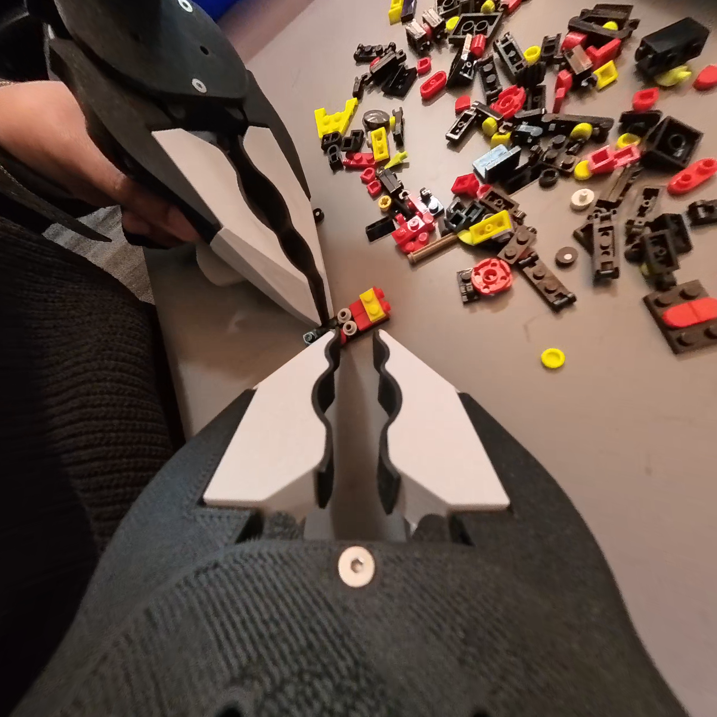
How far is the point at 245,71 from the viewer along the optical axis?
0.15 m

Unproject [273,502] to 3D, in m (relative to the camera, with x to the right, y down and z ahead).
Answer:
(-0.018, 0.030, 0.064)

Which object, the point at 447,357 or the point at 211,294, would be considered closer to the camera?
the point at 447,357

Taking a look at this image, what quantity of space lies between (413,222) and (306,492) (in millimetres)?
139

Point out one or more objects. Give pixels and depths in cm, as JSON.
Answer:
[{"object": "red round plate", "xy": [489, 276], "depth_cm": 14.0}]

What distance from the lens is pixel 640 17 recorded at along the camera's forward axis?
0.465ft

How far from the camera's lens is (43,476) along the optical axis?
0.437ft

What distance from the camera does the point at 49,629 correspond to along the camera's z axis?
4.78 inches

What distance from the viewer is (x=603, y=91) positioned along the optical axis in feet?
0.46

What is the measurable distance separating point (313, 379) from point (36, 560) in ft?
0.47

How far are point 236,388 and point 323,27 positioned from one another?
10.83 inches

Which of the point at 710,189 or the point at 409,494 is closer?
the point at 409,494

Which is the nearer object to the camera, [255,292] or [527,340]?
[527,340]

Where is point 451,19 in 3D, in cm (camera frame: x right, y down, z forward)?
(5.5, -20.1, 17.9)

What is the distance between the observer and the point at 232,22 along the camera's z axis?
275 millimetres

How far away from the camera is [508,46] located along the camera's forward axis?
0.521 ft

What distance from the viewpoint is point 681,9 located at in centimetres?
13.6

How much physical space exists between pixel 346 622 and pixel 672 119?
7.88 inches
